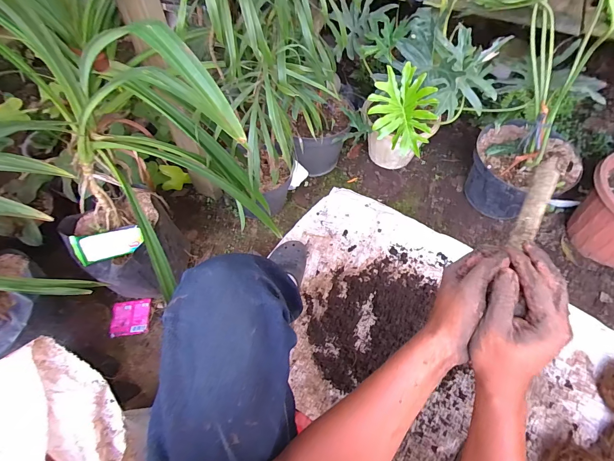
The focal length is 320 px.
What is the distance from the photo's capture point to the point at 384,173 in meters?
1.13

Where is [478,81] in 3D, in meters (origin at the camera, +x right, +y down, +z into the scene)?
(0.386, -0.335, 0.727)

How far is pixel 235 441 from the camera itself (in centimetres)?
34.1

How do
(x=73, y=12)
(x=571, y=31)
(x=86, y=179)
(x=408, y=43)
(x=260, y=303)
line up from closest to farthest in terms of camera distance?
(x=260, y=303) → (x=73, y=12) → (x=86, y=179) → (x=408, y=43) → (x=571, y=31)

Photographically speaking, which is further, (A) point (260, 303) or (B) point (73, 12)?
(B) point (73, 12)

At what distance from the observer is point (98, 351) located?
29.66 inches

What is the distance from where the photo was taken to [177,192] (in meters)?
1.01

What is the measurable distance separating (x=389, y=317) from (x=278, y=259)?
0.33m

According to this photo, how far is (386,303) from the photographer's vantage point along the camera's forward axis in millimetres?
842

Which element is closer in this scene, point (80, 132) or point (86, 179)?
point (80, 132)

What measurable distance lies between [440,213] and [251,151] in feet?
2.17

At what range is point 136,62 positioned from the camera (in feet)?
2.19

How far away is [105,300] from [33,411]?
1.146 ft

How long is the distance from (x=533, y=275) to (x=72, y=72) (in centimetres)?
69.5

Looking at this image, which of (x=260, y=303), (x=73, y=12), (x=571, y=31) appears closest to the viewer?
(x=260, y=303)

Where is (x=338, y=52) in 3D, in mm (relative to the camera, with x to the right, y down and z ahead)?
(91, -514, 931)

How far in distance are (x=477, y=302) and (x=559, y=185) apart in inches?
28.76

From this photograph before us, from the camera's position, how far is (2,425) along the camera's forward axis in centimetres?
47.5

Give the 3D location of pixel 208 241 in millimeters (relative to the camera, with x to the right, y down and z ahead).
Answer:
(-291, 32, 958)

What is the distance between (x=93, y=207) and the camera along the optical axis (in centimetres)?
70.7

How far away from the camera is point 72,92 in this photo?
527 millimetres

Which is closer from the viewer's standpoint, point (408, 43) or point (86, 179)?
point (86, 179)

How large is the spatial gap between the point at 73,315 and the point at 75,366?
12.74 inches
